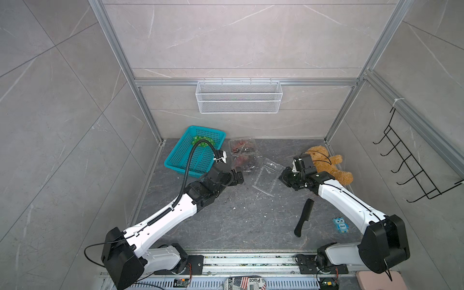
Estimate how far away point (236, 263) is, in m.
0.767
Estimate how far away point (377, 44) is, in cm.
80.5
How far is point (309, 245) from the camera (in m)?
0.810
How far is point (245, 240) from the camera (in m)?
0.816
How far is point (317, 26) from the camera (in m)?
0.762
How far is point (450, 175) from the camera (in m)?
0.562
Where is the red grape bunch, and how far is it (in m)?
(244, 147), 1.084 m
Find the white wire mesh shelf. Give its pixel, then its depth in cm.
(250, 92), 93.8 cm
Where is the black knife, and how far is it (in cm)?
(297, 231), 84.0 cm
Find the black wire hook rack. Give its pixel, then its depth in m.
(419, 171), 0.632 m
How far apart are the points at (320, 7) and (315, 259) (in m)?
1.044
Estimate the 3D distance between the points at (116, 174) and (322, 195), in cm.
89.5
